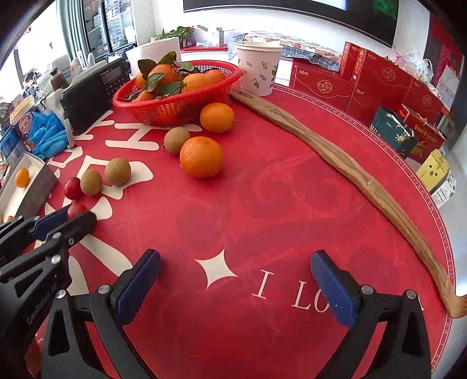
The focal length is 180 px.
(1) Mirror the photo across its vertical centre line. From the wooden stick located at 331,153, which way is the orange located at 201,155 now, left or right?
Solution: right
(2) If you numbered the wooden stick located at 331,153 and the orange located at 201,155 from left to right, which would get number 1: the orange located at 201,155 or the wooden stick located at 331,153?
Solution: the orange
(3) If depth keying removed only the more distant of the orange located at 201,155 and the paper cup located at 258,58, would the paper cup located at 258,58 stay in the picture?
Solution: no
(4) In a camera coordinate system whose z axis points into the scene, would the orange located at 201,155 sit at a lower z than the paper cup located at 258,58?
Solution: yes
